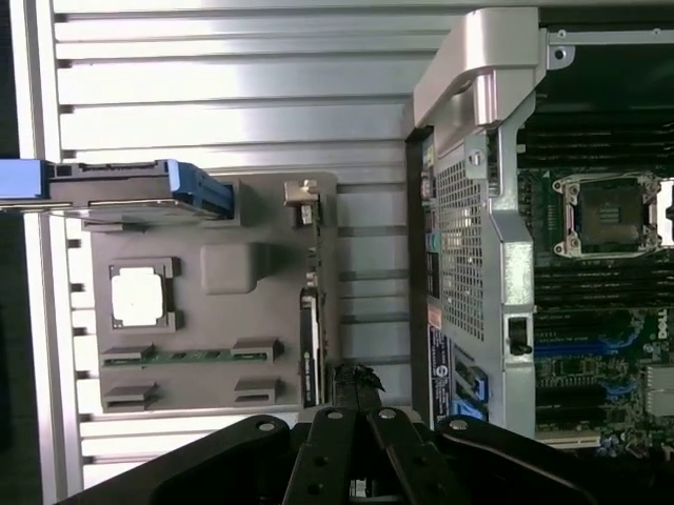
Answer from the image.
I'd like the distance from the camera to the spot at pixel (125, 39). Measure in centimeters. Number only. 36.9
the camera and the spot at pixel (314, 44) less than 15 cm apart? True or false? false
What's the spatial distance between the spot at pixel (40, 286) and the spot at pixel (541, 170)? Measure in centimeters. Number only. 45.7
